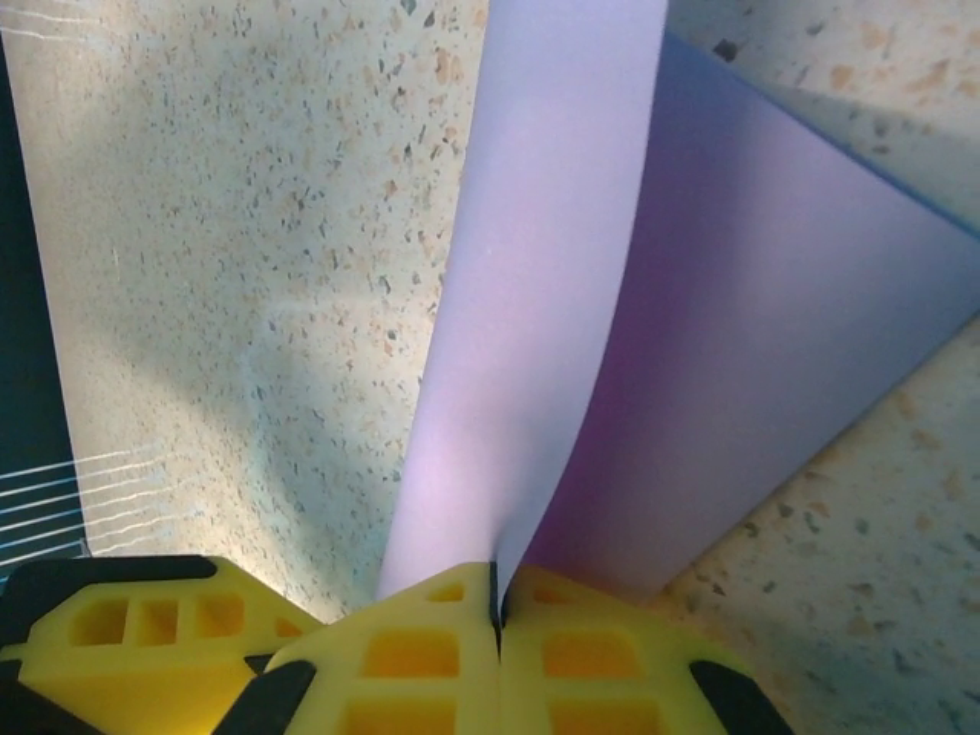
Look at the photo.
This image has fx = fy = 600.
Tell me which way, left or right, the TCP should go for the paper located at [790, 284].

That's right.

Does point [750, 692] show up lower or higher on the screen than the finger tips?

In the shot, point [750, 692] appears lower than the finger tips.

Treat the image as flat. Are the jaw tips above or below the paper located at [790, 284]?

The jaw tips appear below the paper located at [790, 284] in the image.

